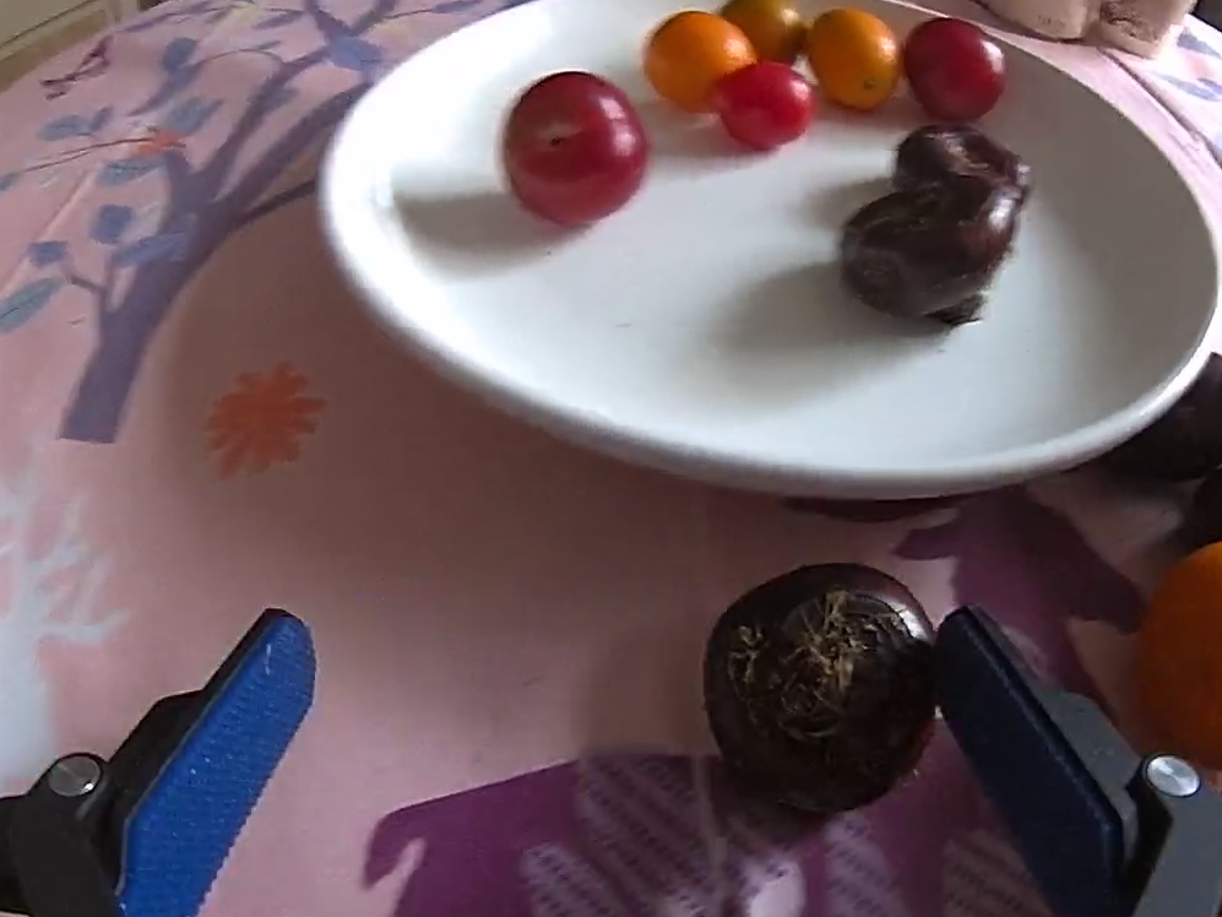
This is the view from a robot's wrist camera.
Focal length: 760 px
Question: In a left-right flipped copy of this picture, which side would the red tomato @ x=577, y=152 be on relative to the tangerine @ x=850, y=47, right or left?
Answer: Right

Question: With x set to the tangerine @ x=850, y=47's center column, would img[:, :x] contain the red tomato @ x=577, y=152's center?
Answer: Yes

